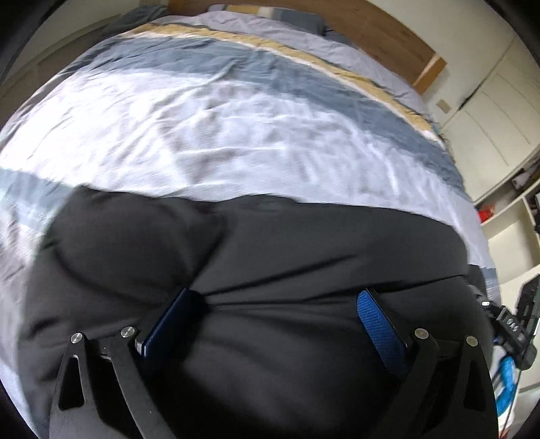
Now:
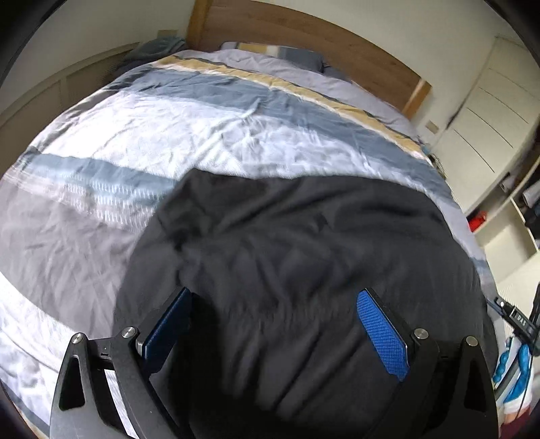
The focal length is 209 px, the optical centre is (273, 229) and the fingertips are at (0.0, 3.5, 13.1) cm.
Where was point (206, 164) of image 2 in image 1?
[130, 162]
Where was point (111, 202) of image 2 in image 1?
[28, 234]
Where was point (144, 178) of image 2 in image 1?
[57, 193]
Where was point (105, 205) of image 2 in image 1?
[25, 236]
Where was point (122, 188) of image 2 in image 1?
[36, 210]
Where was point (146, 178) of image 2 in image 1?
[58, 193]
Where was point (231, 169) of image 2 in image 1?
[161, 169]
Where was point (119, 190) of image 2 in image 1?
[35, 216]
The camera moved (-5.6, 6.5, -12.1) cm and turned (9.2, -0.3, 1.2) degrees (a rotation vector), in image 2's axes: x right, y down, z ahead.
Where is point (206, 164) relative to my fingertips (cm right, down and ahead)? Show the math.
Same point in image 1: (130, 162)
Lens distortion: too large to triangulate
Depth ≈ 32.5 cm
Right of the camera ≈ -11.3 cm
Down from the camera ≈ -10.9 cm
Offset = (right, down, depth) - fingertips = (-11.3, -10.9, 32.5) - (0.0, 3.5, 13.1) = (-11.3, -14.4, 19.4) cm
Is that point where the fingertips would close? no
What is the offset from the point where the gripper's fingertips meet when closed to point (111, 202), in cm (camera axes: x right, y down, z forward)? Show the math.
Same point in image 1: (28, 234)
Lens distortion: too large to triangulate
Depth ≈ 22.5 cm
Right of the camera ≈ -22.7 cm
Down from the camera ≈ -3.8 cm
Offset = (right, down, depth) - fingertips = (-22.7, -3.8, 22.5) - (0.0, 3.5, 13.1) = (-22.7, -7.3, 9.4) cm
Is that point where the fingertips would close? no
